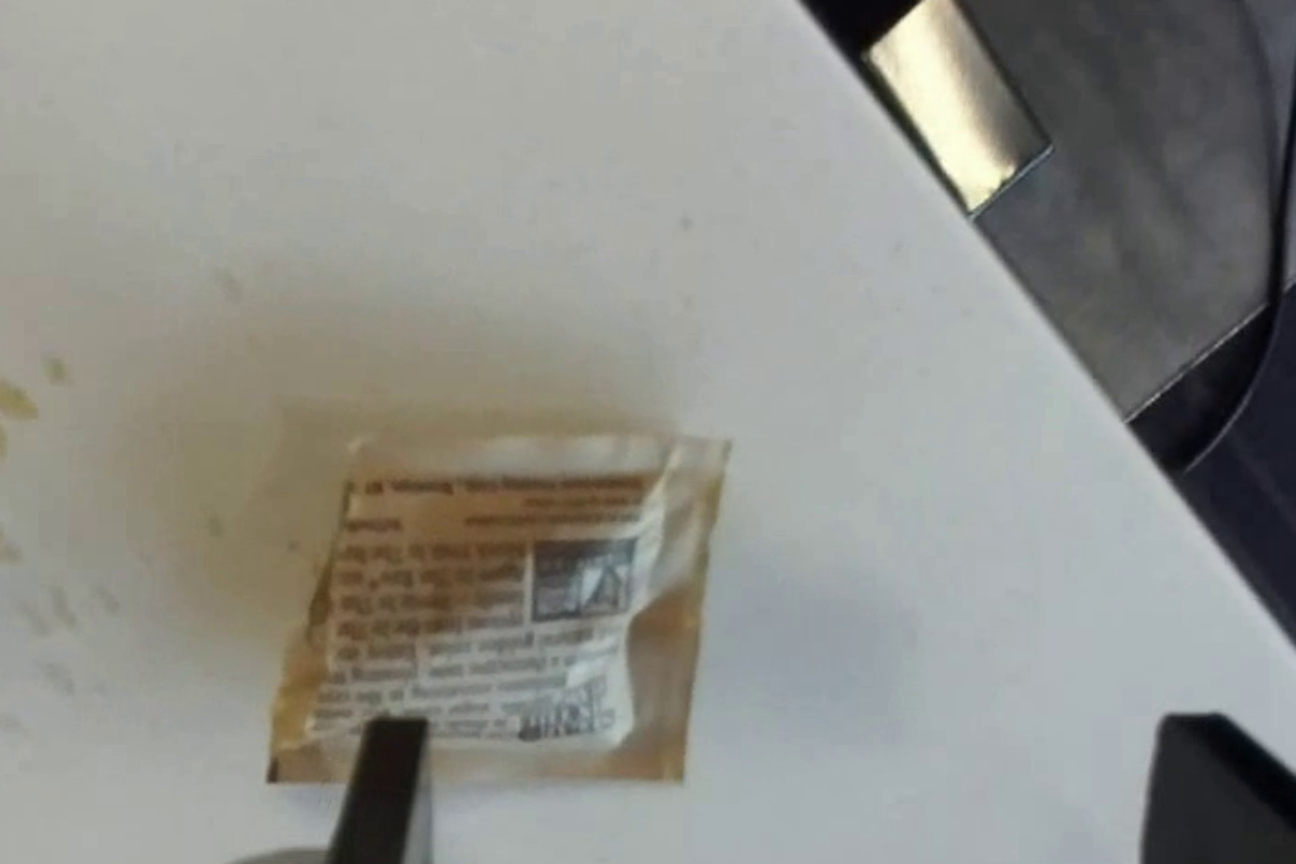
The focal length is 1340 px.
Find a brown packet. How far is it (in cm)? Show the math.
Pixel: (515, 559)
Opposite edges: (310, 608), (700, 608)
Span in pixels = 700 - 310 = 390 px
Actual span ≈ 5.0 cm
Distance from the camera = focal length × actual span / span in pixels = 1340 × 5.0 / 390 = 17.2 cm
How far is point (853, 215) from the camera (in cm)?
16.3
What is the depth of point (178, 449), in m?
0.168
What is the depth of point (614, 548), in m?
0.167
